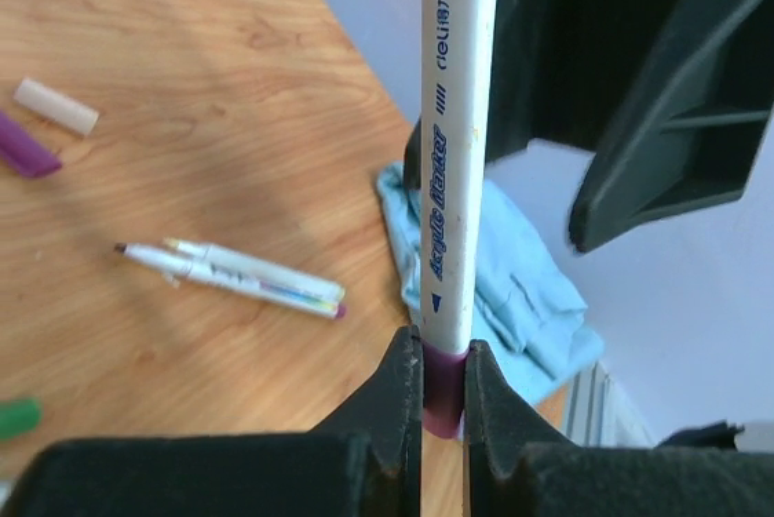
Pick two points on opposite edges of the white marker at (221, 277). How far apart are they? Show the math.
True size ≈ 13.2 cm
Opposite edges: (114, 248), (345, 311)
Apparent size = √((345 − 114)² + (311 − 248)²) = 239 px
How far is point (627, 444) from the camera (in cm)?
63.2
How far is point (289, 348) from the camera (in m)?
0.293
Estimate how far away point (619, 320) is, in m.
0.671
